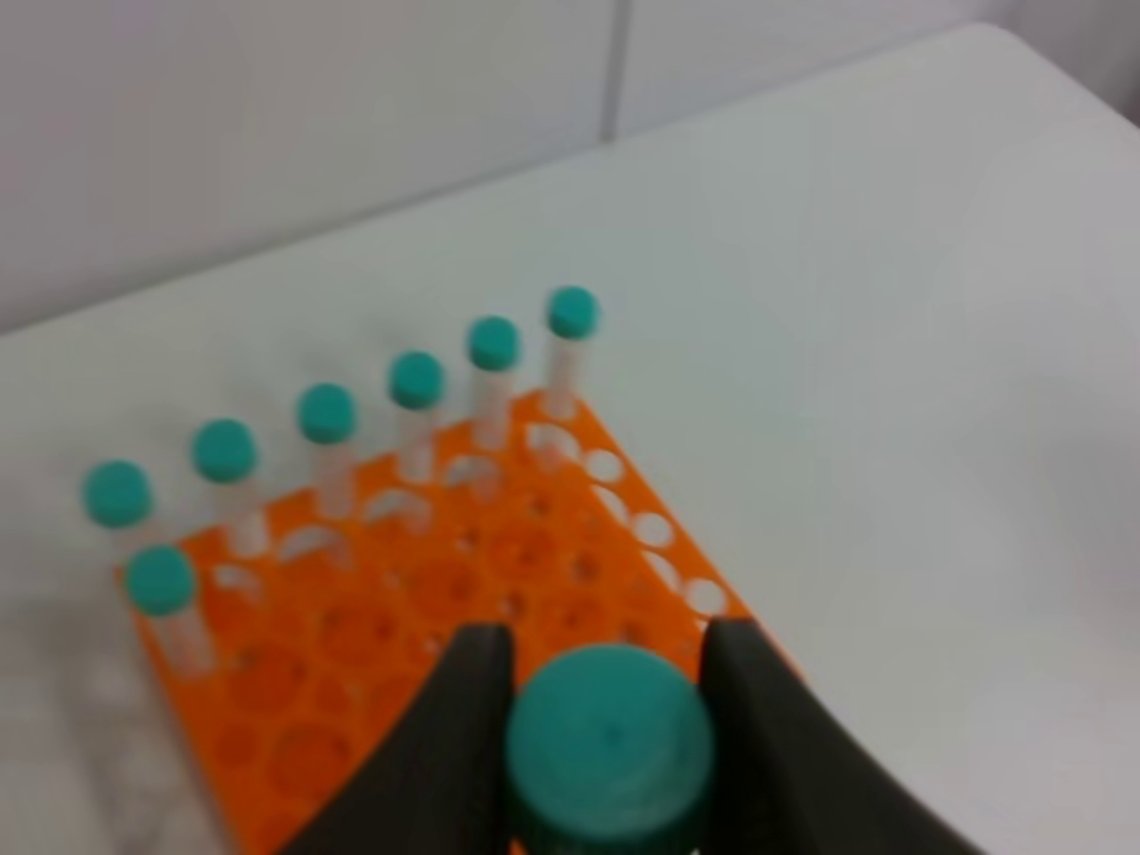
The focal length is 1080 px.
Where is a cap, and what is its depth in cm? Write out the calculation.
Pixel: (608, 729)
Endpoints: (506, 749), (713, 749)
Size in the image = 713 - 506 = 207 px
Real size ≈ 2.0 cm
Depth = focal length × real size / size in the image = 1080 × 2.0 / 207 = 10.4 cm
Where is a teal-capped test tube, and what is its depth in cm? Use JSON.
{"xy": [326, 408], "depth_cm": 38.2}
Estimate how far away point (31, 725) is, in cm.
41.7
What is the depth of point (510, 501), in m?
0.454
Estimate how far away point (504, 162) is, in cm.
61.8
